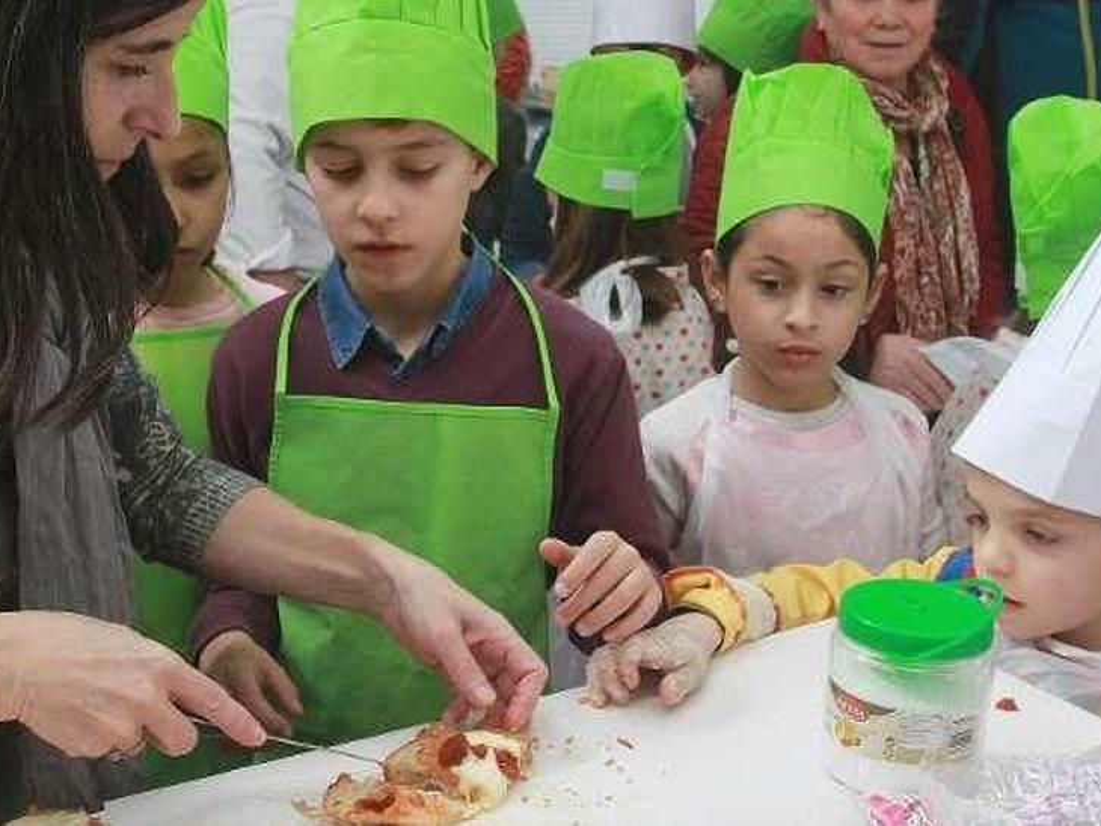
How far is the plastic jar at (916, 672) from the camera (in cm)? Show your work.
Endpoints: (912, 578), (912, 793)
Actual span: about 14.2 cm
Apparent span = 793 - 578 = 215 px
Focal length: about 1490 px
Distance = focal length * actual span / apparent span = 1490 * 14.2 / 215 = 98.4 cm
